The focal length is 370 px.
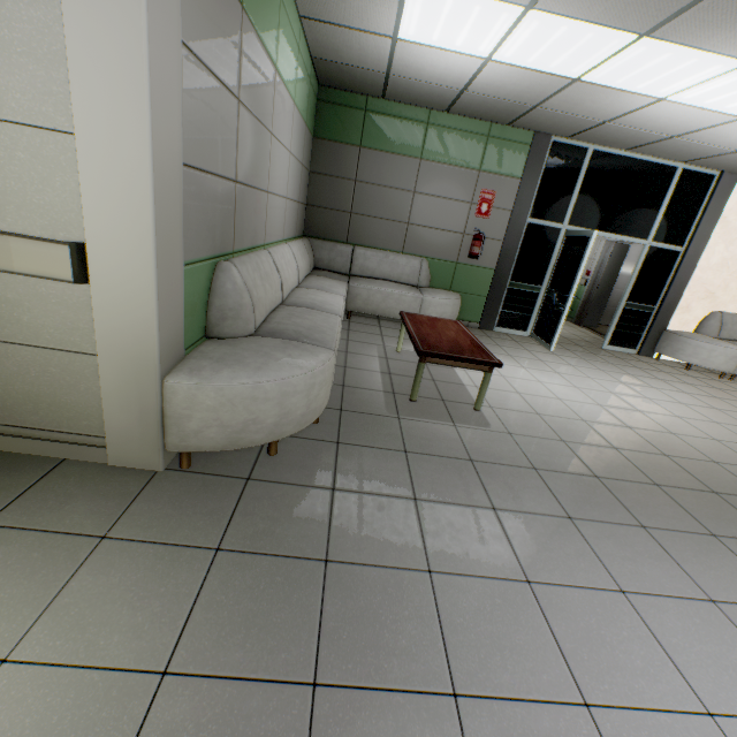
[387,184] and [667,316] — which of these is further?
[667,316]

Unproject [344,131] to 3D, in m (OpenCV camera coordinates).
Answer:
(-0.37, -3.76, 5.85)

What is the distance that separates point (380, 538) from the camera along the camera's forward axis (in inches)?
75.3

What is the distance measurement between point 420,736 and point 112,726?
0.94 metres

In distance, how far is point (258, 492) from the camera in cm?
207

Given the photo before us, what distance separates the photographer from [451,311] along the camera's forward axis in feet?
20.5

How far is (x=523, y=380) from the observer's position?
4664 millimetres

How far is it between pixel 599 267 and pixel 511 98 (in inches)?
229

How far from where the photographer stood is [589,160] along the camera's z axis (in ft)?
20.1

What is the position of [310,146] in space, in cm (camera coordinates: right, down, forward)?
(-90, -345, 573)

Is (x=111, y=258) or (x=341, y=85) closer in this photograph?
(x=111, y=258)

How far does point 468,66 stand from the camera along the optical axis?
13.5 ft

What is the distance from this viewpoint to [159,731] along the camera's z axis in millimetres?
1093

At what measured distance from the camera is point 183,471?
212 cm

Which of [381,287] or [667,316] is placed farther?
[667,316]

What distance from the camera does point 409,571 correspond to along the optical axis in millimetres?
1755

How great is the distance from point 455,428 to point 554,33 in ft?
11.7

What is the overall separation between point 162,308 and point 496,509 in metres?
2.20

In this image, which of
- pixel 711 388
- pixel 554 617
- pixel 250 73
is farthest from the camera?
pixel 711 388

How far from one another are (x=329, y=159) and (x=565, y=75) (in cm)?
343

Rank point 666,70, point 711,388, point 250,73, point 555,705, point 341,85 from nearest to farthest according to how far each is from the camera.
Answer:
point 555,705
point 250,73
point 666,70
point 341,85
point 711,388

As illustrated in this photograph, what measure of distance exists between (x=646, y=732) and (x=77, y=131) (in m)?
3.12

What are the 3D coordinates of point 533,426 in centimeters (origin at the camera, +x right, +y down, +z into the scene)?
(155, 55, 347)
